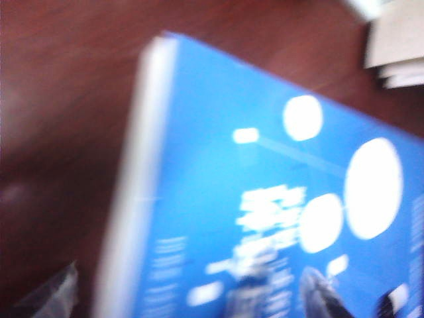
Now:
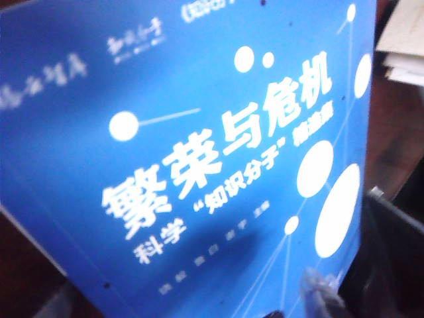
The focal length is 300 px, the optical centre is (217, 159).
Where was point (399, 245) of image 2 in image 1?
out of view
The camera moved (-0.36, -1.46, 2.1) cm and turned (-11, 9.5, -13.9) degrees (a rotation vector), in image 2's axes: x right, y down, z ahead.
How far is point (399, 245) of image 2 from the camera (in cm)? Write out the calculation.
Same point in image 1: out of view, so can't triangulate
Estimated depth ~ 21.1 cm
